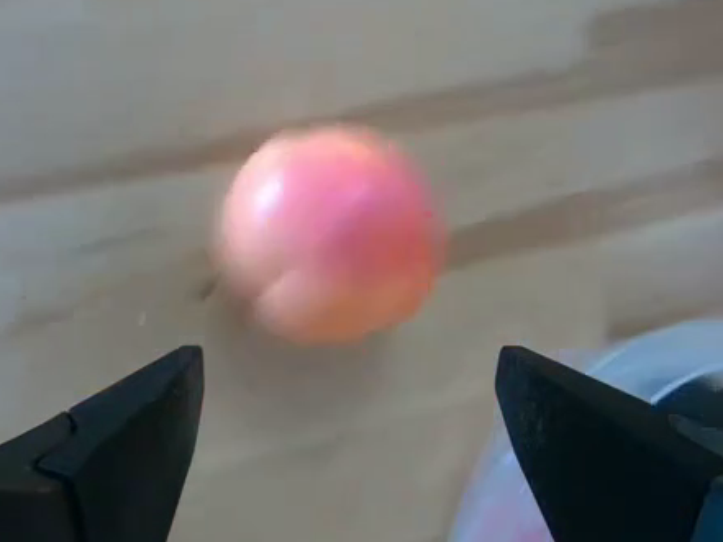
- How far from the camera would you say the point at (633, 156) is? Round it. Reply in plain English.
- The depth of the point at (633, 156) is 19 cm.
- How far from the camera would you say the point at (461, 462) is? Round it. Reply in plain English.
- The depth of the point at (461, 462) is 18 cm.
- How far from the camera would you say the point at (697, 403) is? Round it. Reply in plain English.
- The depth of the point at (697, 403) is 21 cm.
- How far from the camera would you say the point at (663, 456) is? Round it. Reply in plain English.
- The depth of the point at (663, 456) is 7 cm.
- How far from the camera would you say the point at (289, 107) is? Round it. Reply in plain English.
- The depth of the point at (289, 107) is 15 cm.
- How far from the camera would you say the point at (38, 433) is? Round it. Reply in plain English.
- The depth of the point at (38, 433) is 6 cm.
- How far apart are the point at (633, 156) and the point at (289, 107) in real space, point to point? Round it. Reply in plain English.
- Between the point at (633, 156) and the point at (289, 107), the distance is 12 cm.
